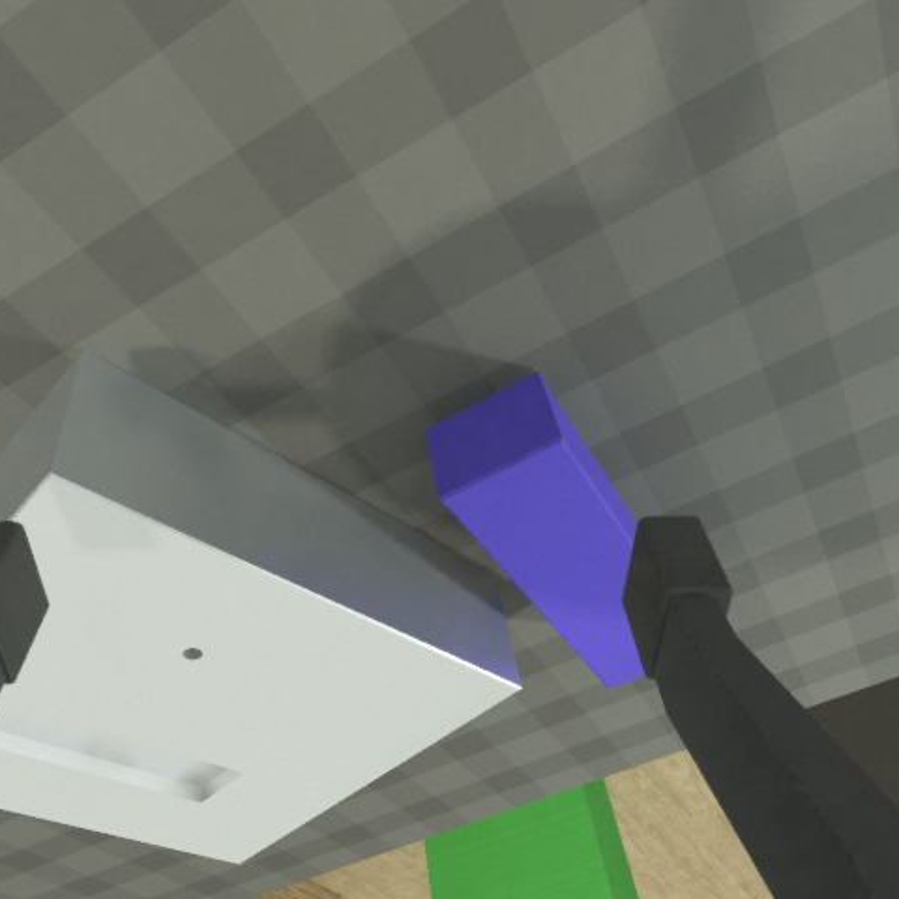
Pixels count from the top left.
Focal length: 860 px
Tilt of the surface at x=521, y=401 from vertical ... 0 deg
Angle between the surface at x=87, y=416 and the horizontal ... 90 deg
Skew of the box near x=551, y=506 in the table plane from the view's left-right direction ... 61 deg
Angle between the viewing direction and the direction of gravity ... 44 deg
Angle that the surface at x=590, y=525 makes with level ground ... 0 deg
